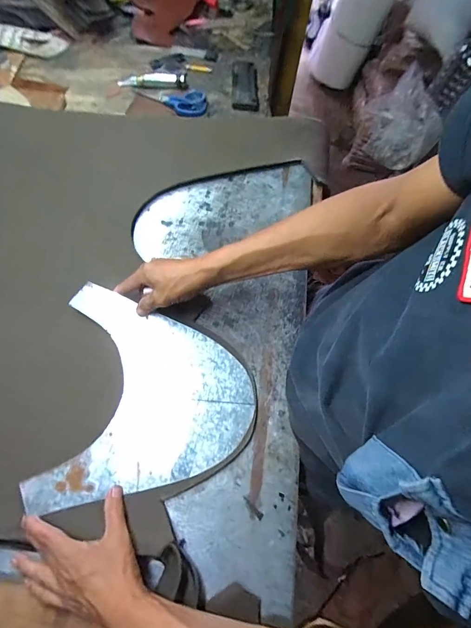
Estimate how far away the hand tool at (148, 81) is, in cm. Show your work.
Edges: (117, 81), (186, 81)
Actual size across the line of sight ~ 15.1 cm
Size in the image = 186 - 117 = 69 px
Focal length ~ 340 px
Depth = focal length * actual size / size in the image = 340 * 15.1 / 69 = 74.4 cm
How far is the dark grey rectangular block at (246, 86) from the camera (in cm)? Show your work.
Edges: (244, 60), (244, 110)
Actual size across the line of sight ~ 11.0 cm
Size in the image = 110 - 60 = 50 px
Depth = focal length * actual size / size in the image = 340 * 11.0 / 50 = 74.8 cm
